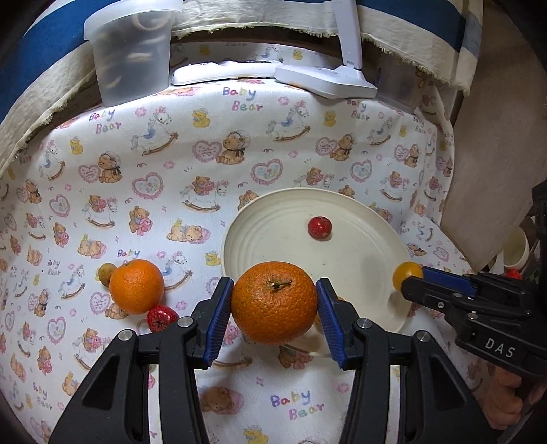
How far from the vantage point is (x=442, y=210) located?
0.935 ft

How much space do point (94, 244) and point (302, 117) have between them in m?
0.277

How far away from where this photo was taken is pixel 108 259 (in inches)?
7.05

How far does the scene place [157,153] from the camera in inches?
6.63

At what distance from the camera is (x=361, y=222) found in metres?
0.240

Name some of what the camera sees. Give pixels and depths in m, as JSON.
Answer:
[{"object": "big orange", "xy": [274, 302], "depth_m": 0.097}, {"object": "plate", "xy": [273, 218], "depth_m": 0.232}]

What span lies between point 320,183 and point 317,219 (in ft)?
0.194

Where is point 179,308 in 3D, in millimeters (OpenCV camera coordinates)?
(-80, 70, 160)

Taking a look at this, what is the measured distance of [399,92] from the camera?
0.700ft

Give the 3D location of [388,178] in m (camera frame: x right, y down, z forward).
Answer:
(0.167, -0.071, 0.263)

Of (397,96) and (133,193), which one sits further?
(397,96)

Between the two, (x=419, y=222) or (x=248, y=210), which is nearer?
(x=248, y=210)

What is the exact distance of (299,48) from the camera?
216 mm

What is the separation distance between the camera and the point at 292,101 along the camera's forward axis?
174mm

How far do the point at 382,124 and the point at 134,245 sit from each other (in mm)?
331

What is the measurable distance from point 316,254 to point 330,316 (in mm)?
127

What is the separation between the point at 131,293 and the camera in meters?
0.125

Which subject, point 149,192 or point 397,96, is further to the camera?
point 397,96
